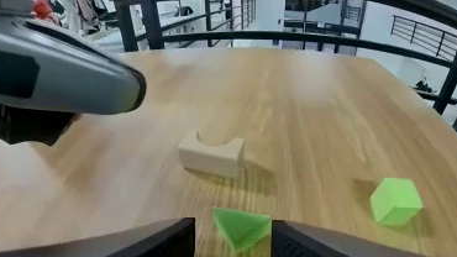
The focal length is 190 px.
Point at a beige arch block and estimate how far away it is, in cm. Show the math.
Position in the image: (209, 158)
Edges: (177, 148), (242, 159)
Apparent span = √((242 − 177)² + (159 − 148)²) = 66 px
True span ≈ 6.2 cm
Distance = focal length × true span / apparent span = 190 × 6.2 / 66 = 17.8 cm
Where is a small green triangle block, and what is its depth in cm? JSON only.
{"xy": [242, 229], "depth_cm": 13.4}
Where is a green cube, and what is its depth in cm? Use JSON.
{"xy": [395, 203], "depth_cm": 11.4}
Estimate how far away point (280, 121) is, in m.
0.25
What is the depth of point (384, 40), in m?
5.19
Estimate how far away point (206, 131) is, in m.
0.24
